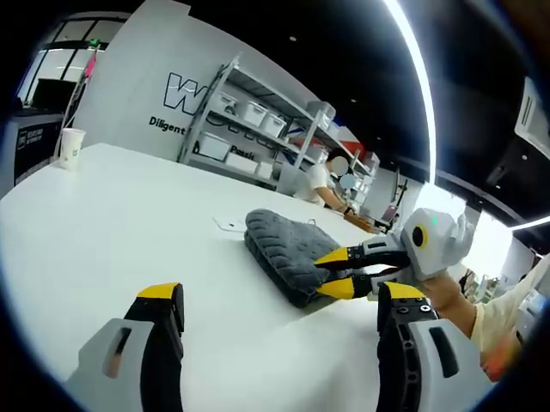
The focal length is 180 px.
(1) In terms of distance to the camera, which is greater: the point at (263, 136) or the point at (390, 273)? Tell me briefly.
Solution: It's the point at (263, 136).
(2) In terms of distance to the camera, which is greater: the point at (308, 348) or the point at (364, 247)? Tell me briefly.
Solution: It's the point at (364, 247).
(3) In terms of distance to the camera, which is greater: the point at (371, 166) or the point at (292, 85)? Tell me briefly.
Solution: It's the point at (371, 166).
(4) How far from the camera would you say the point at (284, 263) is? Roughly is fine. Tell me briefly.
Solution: It's about 22 cm away.
